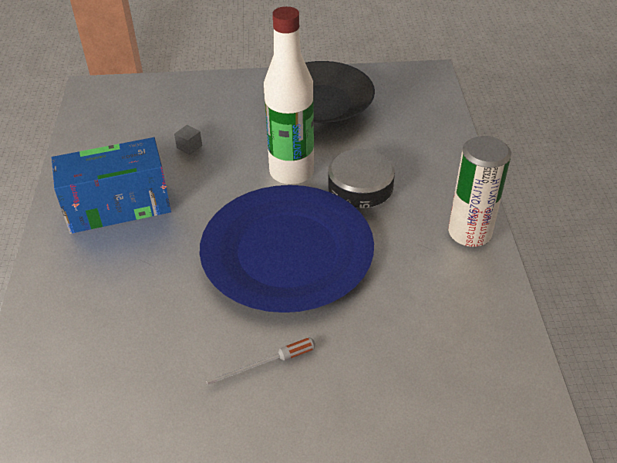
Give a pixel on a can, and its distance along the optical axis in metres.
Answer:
(362, 177), 0.925 metres

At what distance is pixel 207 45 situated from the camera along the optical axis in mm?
2654

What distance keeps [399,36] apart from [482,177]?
1.99 metres

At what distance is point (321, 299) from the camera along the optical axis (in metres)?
0.82

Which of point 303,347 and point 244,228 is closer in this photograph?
point 303,347

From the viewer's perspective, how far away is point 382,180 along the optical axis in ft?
3.02

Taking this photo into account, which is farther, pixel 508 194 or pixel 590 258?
pixel 508 194

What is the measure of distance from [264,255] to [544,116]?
1.72m

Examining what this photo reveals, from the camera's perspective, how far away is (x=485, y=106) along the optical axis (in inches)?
93.64

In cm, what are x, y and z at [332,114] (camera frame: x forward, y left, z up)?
(106.9, -3.4, 17.0)

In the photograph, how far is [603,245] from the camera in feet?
6.38

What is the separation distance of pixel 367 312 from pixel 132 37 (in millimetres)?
1598

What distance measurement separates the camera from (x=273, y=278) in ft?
2.79

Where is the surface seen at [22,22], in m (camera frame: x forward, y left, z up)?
(2.784, 1.081, 0.789)

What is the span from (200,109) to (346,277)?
15.62 inches

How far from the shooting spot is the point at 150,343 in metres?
0.80

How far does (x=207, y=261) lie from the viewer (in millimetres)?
858

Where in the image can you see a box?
(110, 184)

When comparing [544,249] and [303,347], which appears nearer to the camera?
[303,347]
